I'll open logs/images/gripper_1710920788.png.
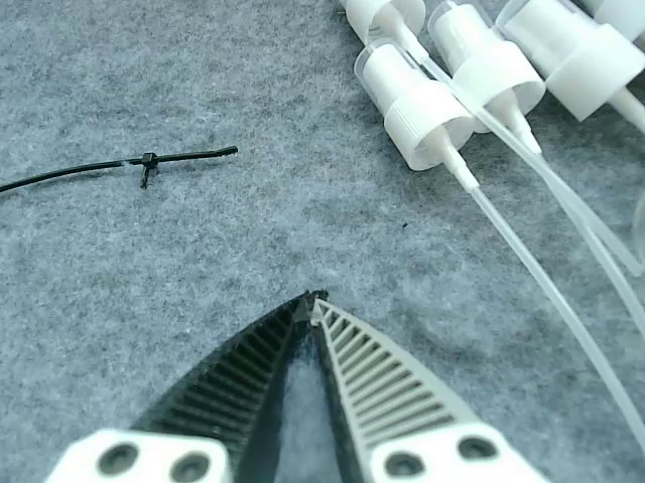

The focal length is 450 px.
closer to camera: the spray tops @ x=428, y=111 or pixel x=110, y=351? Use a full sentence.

Looking at the spray tops @ x=428, y=111 and pixel x=110, y=351, what sits nearer the lens is the spray tops @ x=428, y=111.

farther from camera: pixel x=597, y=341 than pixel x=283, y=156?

No

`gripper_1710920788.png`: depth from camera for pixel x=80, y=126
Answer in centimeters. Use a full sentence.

Seen from the camera, pixel x=80, y=126 lies at a depth of 18.8 cm.

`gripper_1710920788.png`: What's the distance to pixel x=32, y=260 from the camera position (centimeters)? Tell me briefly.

Pixel x=32, y=260 lies at roughly 17.4 cm from the camera.

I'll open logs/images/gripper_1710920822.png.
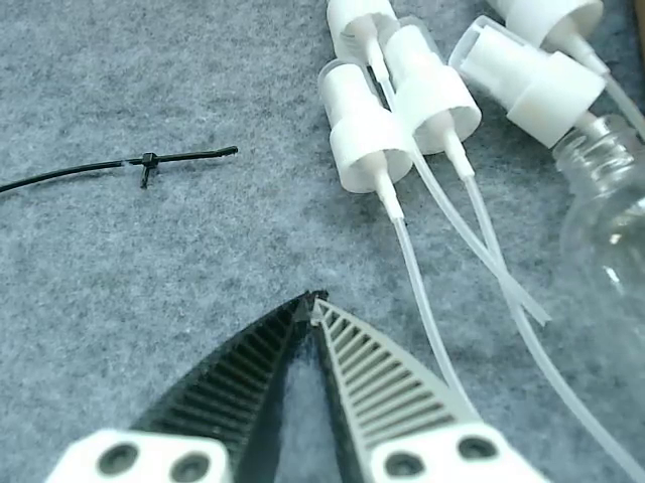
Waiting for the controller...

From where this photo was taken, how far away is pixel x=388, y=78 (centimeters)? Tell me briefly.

The camera is separated from pixel x=388, y=78 by 15.1 cm.

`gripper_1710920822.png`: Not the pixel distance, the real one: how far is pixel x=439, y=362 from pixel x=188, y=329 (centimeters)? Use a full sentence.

Measured in 3D, the distance from pixel x=439, y=362 to pixel x=188, y=329 is 8.1 cm.

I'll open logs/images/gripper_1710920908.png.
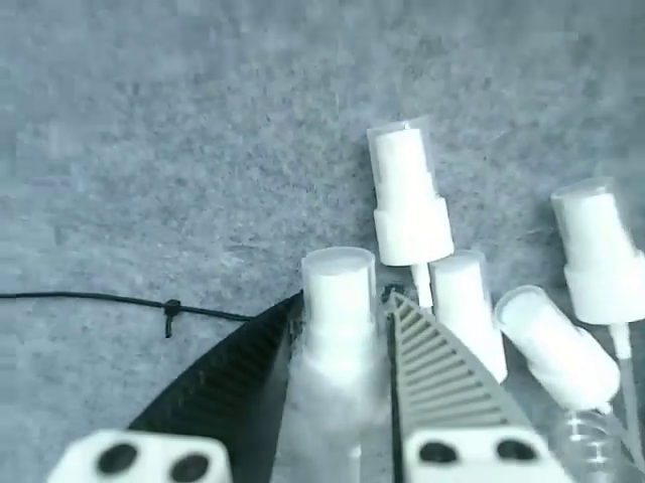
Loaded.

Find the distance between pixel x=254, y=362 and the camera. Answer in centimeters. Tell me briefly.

Pixel x=254, y=362 lies at roughly 10.6 cm from the camera.

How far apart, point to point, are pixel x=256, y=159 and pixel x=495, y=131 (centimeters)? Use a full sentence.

Measured in 3D, the distance from pixel x=256, y=159 to pixel x=495, y=131 is 7.7 cm.

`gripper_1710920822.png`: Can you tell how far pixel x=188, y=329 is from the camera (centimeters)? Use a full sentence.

The estimated depth of pixel x=188, y=329 from the camera is 15.2 cm.

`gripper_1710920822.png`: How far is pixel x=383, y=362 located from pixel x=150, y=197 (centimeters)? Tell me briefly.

As the crow flies, pixel x=383, y=362 to pixel x=150, y=197 is 11.3 cm.

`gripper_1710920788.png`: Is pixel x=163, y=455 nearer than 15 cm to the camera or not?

Yes

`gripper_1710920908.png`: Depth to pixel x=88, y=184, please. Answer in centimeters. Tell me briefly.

Pixel x=88, y=184 has a depth from the camera of 15.8 cm.

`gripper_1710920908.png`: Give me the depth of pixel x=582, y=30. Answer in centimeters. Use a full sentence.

The estimated depth of pixel x=582, y=30 from the camera is 13.3 cm.

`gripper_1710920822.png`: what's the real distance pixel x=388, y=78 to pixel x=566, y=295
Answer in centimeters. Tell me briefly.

The distance of pixel x=388, y=78 from pixel x=566, y=295 is about 8.7 cm.

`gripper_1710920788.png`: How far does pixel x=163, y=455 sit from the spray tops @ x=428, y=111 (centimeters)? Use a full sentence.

A straight line from the spray tops @ x=428, y=111 to pixel x=163, y=455 would be 11.1 cm long.

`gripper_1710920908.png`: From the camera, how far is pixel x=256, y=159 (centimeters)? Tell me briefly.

Looking through the camera, pixel x=256, y=159 is about 15.1 cm away.

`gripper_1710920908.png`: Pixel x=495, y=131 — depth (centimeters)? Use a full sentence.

Seen from the camera, pixel x=495, y=131 lies at a depth of 14.3 cm.

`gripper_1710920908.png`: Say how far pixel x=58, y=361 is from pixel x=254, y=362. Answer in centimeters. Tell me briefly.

distance from pixel x=58, y=361 to pixel x=254, y=362 is roughly 11.4 cm

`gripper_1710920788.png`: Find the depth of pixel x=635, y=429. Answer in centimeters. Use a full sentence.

Seen from the camera, pixel x=635, y=429 lies at a depth of 11.8 cm.

